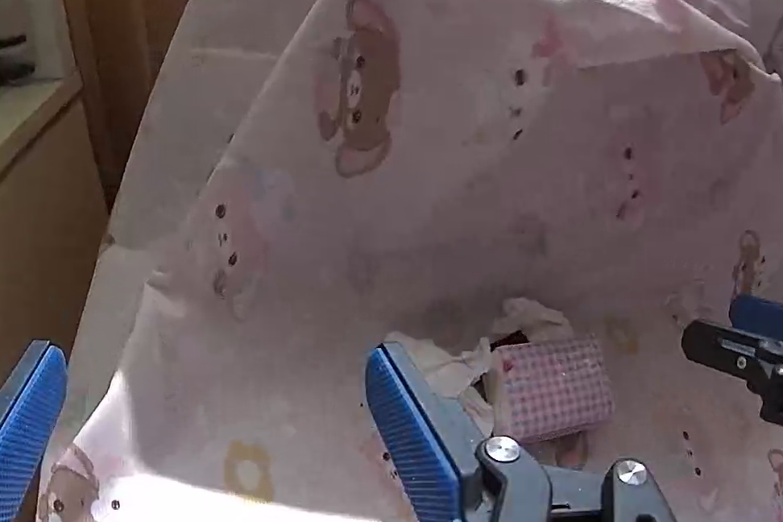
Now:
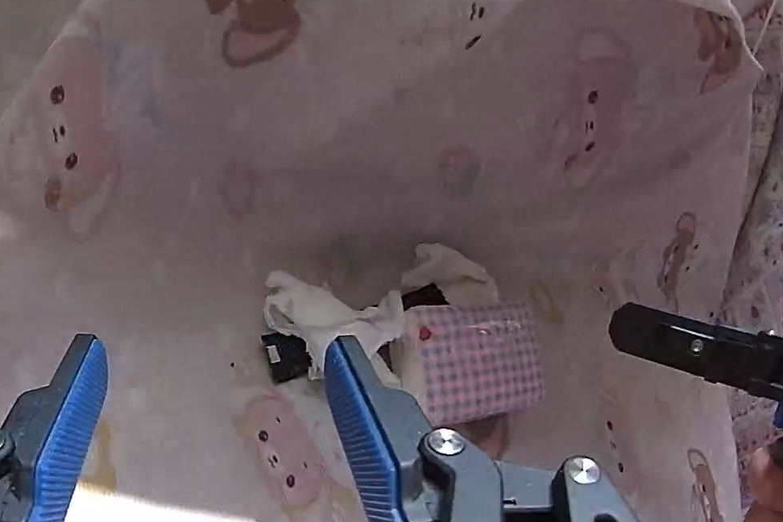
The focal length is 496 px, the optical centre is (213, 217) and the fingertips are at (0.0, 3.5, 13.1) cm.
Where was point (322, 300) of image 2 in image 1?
[427, 349]
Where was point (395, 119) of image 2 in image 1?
[472, 201]
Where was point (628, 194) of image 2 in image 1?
[680, 227]
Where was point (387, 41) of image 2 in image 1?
[455, 143]
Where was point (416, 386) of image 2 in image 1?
[503, 409]
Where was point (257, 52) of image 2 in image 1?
[362, 165]
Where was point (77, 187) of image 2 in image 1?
[238, 277]
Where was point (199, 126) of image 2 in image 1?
[325, 225]
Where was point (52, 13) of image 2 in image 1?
[201, 144]
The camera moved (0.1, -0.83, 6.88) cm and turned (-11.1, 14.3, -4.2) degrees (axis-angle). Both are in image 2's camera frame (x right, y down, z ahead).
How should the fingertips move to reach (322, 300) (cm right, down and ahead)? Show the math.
Same point in image 1: (427, 349)
Lens distortion: too large to triangulate
Estimated depth ≈ 19.9 cm
Right of the camera = (x - centre x) * depth / focal length = (322 - 213) * 19.9 / 496 = 4.4 cm
Down from the camera = (y - centre y) * depth / focal length = (300 - 217) * 19.9 / 496 = 3.3 cm
From the fingertips = (right, down, depth) - fingertips = (4.4, 3.3, 19.9) - (0.0, 3.5, 13.1) = (4.4, -0.2, 6.8) cm
Is that point where the fingertips would close? no
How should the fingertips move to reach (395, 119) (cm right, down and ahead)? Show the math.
Same point in image 1: (472, 201)
Lens distortion: too large to triangulate
Estimated depth ≈ 20.9 cm
Right of the camera ≈ 8.2 cm
Down from the camera ≈ -4.4 cm
From the fingertips = (right, down, depth) - fingertips = (8.2, -4.4, 20.9) - (0.0, 3.5, 13.1) = (8.2, -7.9, 7.8) cm
Is that point where the fingertips would close? no
